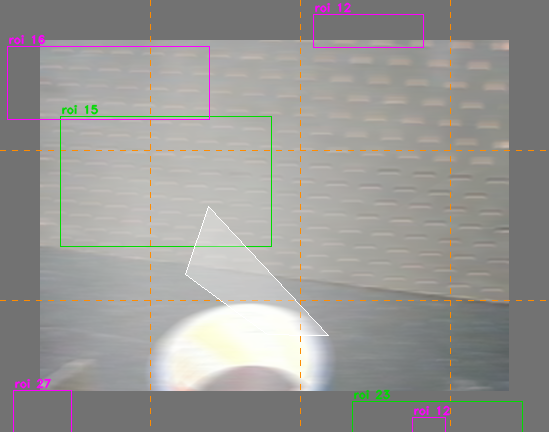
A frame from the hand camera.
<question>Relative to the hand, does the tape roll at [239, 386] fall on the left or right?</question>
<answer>Left.</answer>
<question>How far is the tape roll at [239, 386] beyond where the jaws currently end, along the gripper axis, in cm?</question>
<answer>13.6 centimeters.</answer>
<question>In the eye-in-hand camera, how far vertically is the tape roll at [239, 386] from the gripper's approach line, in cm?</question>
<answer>15.8 centimeters down.</answer>
